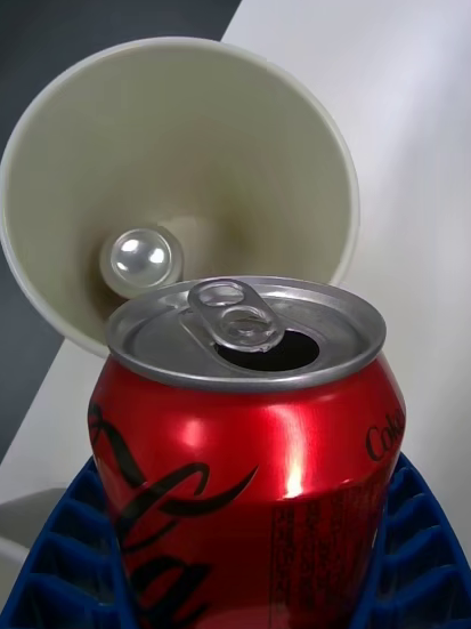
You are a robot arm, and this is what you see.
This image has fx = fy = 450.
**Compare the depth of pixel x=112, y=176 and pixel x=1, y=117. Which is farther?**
That's pixel x=1, y=117.

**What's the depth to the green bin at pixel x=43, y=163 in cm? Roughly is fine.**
Estimated at 29 centimeters.

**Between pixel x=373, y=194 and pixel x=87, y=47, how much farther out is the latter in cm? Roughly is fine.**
Looks like 88 centimeters.

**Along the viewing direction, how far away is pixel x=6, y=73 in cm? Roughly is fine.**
Roughly 136 centimeters from the viewpoint.

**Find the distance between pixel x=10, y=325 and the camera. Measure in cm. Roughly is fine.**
Around 120 centimeters.

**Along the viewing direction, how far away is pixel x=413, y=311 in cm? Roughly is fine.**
51 centimeters.

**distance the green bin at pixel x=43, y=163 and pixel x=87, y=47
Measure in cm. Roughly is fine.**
Roughly 140 centimeters in a straight line.

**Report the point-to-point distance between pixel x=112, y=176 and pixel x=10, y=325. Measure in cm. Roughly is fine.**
Looks like 99 centimeters.

